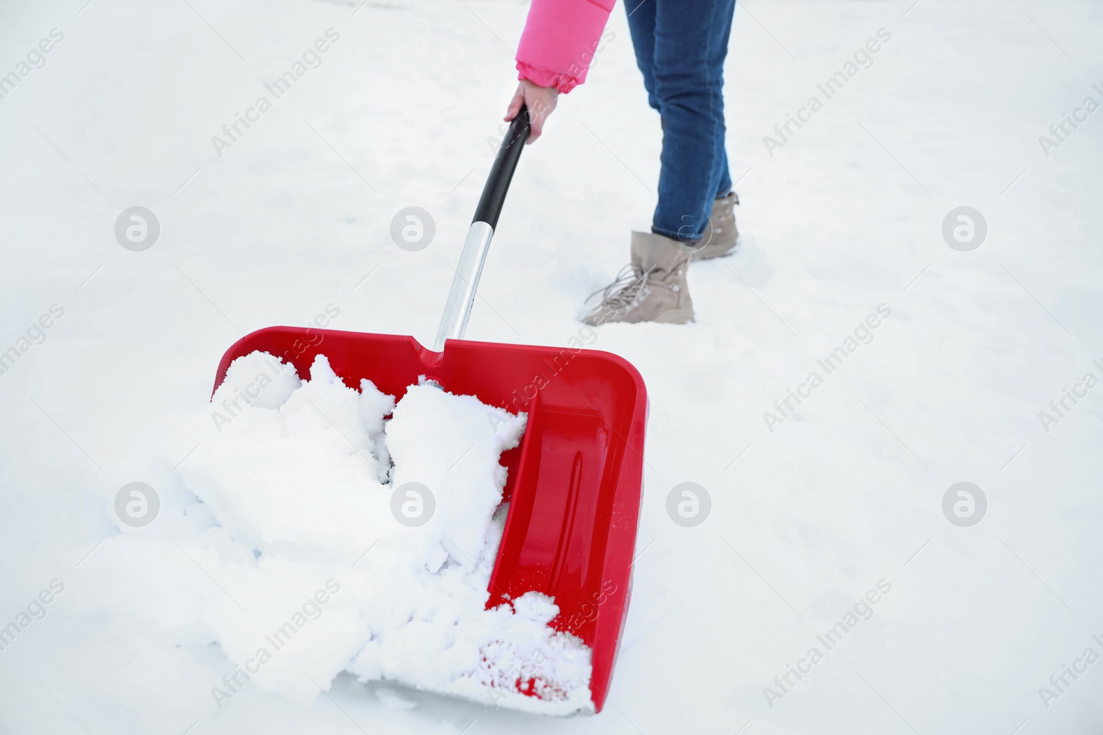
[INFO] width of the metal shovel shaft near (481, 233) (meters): 0.035
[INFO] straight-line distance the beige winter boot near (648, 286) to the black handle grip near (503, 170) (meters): 0.406
